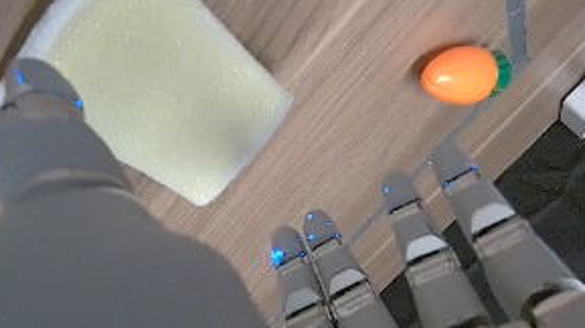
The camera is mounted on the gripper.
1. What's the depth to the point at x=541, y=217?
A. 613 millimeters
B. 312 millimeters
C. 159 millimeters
A.
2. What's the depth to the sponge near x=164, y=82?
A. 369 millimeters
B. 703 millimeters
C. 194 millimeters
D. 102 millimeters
C.
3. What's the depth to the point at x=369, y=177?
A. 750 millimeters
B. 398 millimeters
B.
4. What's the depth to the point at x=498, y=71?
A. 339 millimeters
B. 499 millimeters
A.
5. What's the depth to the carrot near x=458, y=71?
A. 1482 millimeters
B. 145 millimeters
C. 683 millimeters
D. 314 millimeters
D.
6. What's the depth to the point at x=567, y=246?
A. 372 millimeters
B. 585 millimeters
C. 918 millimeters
B.
